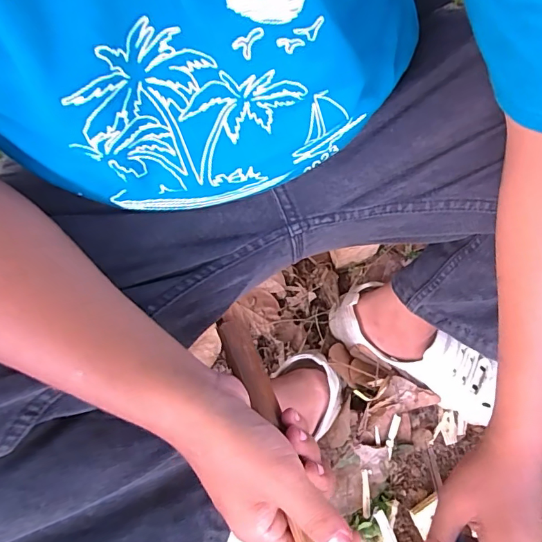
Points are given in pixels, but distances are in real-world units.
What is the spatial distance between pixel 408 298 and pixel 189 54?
324 millimetres

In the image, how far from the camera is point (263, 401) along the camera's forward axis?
0.307m

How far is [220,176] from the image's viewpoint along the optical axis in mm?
312

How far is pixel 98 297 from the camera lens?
30.2 cm

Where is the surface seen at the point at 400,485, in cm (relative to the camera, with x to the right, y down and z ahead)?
(16.9, 28.0, 52.9)

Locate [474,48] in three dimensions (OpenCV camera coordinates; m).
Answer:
(0.149, -0.159, 0.320)

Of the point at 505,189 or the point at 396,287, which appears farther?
the point at 396,287

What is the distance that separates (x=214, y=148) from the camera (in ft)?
0.988

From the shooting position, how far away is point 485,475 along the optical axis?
0.293m

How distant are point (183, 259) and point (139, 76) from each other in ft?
0.459

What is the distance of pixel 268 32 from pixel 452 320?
1.111 ft

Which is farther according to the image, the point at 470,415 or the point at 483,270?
the point at 470,415

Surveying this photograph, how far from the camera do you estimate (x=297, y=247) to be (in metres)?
0.411

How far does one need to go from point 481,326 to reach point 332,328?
0.703ft

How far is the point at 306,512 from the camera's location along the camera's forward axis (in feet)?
0.809

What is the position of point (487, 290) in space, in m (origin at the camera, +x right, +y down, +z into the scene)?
(0.217, 0.019, 0.410)

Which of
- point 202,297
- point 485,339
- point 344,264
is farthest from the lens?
point 344,264

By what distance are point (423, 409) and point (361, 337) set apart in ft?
0.448

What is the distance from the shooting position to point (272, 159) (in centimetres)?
31.2

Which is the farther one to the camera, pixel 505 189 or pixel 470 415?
pixel 470 415

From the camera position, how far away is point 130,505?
0.386 meters

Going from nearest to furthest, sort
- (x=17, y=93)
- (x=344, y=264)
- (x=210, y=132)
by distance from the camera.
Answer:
(x=17, y=93) < (x=210, y=132) < (x=344, y=264)

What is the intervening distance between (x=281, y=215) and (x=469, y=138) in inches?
6.11
